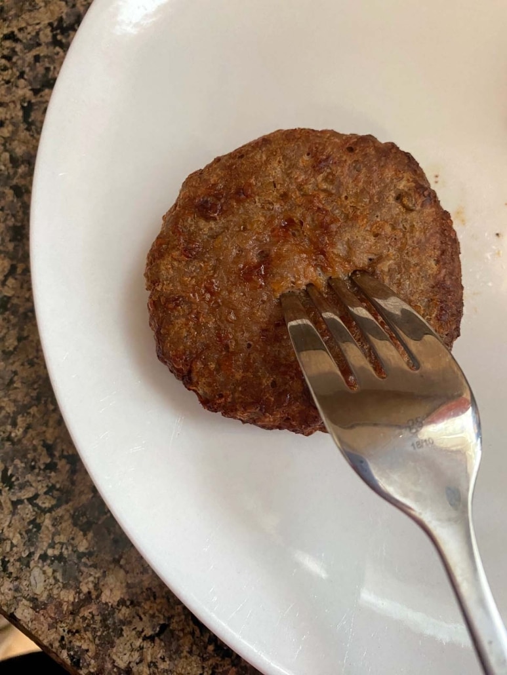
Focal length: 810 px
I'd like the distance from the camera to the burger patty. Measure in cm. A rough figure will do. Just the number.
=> 17
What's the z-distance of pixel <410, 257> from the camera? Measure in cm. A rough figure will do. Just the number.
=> 18
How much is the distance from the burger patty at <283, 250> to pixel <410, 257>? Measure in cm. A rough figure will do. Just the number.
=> 3
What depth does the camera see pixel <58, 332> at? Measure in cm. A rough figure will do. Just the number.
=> 18
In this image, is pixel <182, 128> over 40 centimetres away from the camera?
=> Nope
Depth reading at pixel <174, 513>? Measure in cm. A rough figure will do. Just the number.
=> 18
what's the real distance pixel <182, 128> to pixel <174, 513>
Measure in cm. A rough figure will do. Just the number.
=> 9
